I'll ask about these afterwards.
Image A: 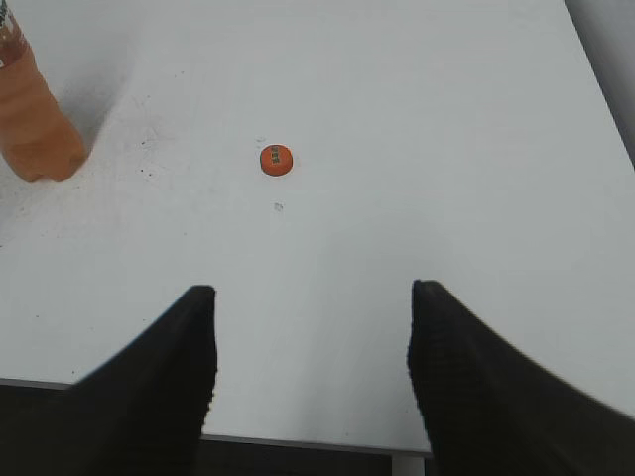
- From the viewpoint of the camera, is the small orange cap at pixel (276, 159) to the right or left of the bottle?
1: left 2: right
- 2
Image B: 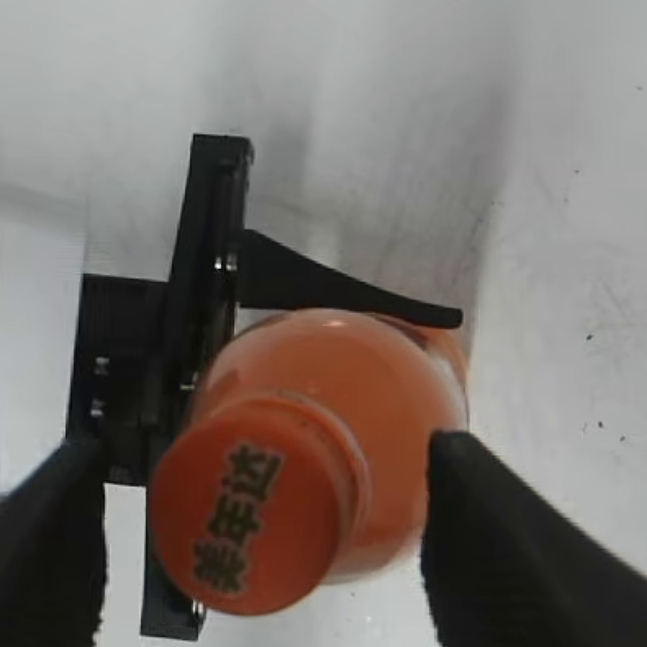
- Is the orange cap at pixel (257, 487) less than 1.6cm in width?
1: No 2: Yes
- 1
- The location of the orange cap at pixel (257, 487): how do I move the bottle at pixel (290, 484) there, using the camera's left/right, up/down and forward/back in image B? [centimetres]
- 0.5cm left; 0.0cm down; 0.0cm forward
